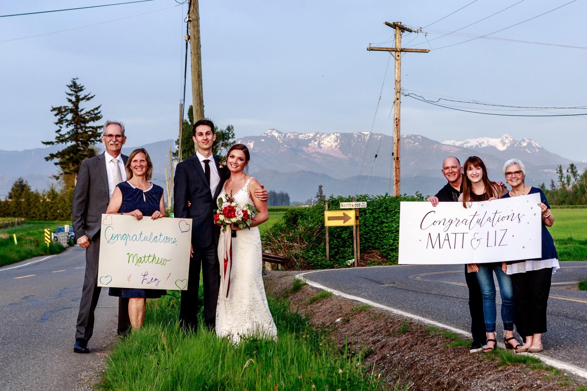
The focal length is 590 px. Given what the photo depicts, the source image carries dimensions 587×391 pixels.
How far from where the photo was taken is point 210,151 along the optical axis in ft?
21.4

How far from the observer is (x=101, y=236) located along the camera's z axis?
20.2 feet

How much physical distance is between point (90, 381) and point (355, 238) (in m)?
19.0

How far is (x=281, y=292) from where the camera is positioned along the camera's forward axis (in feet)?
40.1

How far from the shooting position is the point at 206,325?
6.48m

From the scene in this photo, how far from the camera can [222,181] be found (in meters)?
6.49

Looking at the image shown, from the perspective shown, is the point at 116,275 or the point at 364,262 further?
the point at 364,262

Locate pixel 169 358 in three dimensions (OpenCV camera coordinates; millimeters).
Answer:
(-1020, 1339, 4840)

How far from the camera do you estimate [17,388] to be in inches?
195

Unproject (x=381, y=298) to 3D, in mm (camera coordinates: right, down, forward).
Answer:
(1508, 1777, 10148)

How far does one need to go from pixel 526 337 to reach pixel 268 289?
805 cm

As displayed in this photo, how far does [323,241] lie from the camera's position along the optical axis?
2412cm

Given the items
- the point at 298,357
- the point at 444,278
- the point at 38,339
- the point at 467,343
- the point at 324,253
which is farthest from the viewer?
the point at 324,253

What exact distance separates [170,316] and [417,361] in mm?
3268

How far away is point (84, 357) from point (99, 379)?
108 cm

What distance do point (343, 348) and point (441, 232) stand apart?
84.5 inches

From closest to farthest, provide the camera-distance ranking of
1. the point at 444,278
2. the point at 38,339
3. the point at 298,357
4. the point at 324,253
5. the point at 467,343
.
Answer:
1. the point at 298,357
2. the point at 467,343
3. the point at 38,339
4. the point at 444,278
5. the point at 324,253

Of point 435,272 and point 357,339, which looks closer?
point 357,339

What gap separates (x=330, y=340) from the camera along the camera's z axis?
716 cm

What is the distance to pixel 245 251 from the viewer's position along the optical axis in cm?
616

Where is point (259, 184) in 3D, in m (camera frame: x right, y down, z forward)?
(-0.38, -0.12, 6.54)

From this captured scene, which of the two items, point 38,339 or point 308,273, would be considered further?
point 308,273

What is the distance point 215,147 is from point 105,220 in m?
58.9
